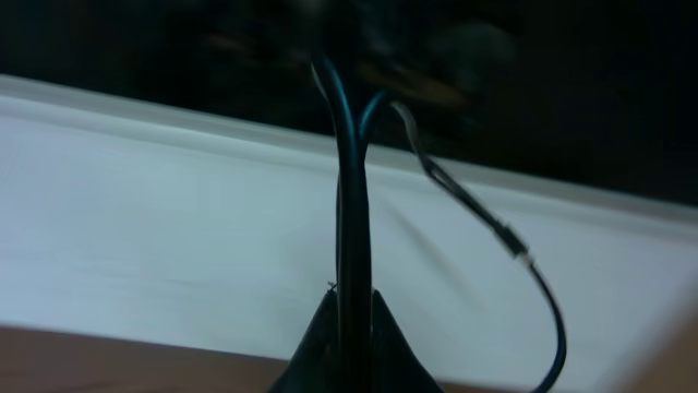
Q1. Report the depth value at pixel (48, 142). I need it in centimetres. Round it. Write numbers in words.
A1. Thirty-nine centimetres.

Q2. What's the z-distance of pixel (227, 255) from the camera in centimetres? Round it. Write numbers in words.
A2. Forty-seven centimetres.

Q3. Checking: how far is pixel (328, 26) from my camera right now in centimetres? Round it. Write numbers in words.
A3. Forty-one centimetres.

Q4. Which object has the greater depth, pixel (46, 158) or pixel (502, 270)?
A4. Pixel (502, 270).

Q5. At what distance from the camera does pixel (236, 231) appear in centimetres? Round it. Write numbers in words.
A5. Forty-six centimetres.

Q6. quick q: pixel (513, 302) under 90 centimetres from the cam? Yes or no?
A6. Yes.

